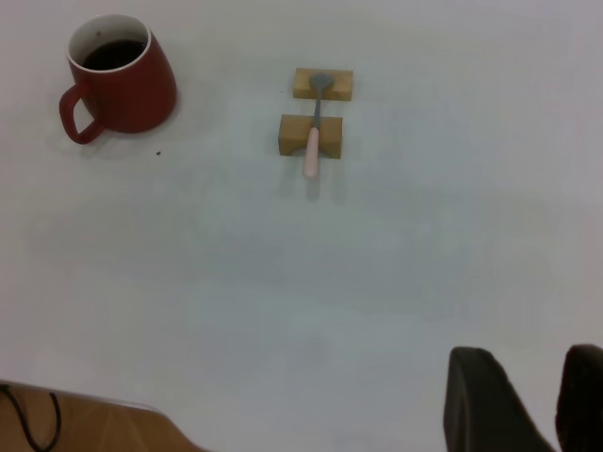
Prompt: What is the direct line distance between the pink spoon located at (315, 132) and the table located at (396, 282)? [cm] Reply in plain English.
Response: The pink spoon located at (315, 132) and the table located at (396, 282) sit about 16.4 cm from each other.

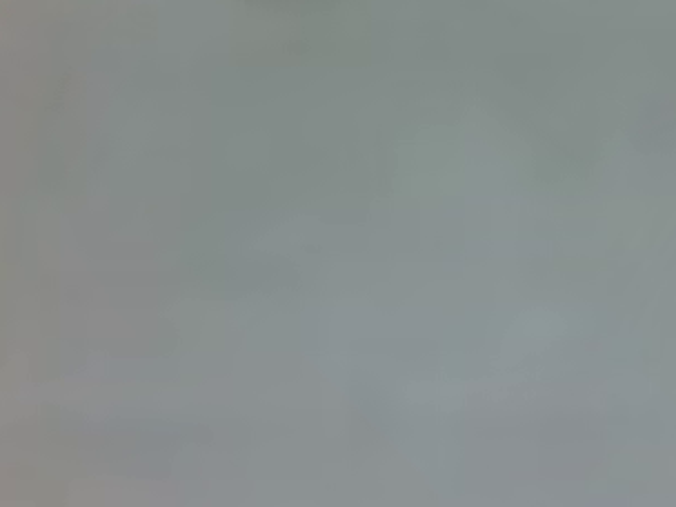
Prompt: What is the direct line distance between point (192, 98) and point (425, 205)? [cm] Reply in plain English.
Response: Point (192, 98) and point (425, 205) sit about 10.9 cm from each other.

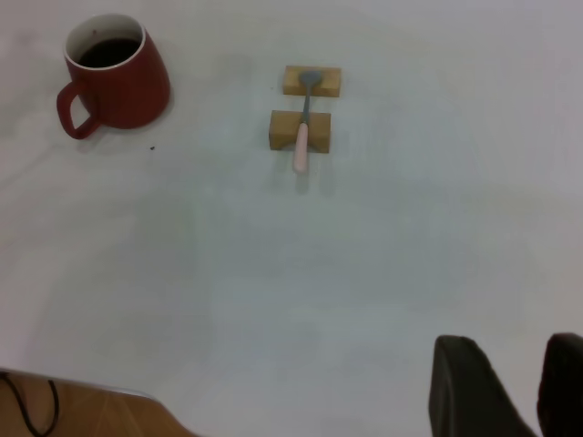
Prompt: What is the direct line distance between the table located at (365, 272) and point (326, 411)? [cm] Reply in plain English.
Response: The table located at (365, 272) and point (326, 411) sit about 12.5 cm from each other.

